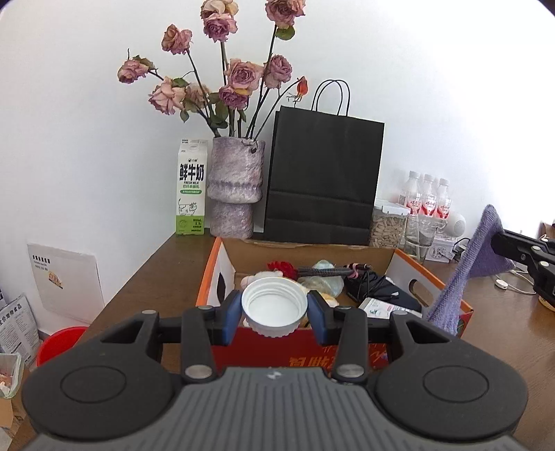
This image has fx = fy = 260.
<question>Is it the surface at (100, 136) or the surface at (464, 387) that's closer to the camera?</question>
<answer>the surface at (464, 387)</answer>
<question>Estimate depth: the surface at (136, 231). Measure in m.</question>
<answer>0.729 meters</answer>
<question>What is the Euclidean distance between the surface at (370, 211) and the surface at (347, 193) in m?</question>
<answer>0.077 meters</answer>
